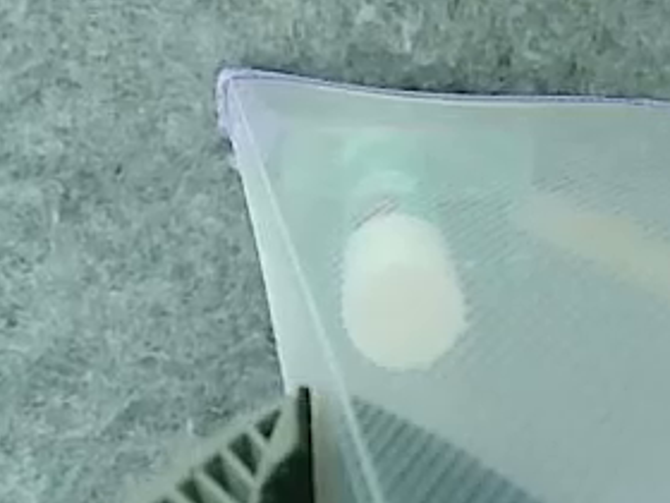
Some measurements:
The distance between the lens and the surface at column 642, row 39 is 9.5 inches.
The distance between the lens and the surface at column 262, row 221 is 8.5 inches.
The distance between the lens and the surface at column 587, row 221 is 8.5 inches.
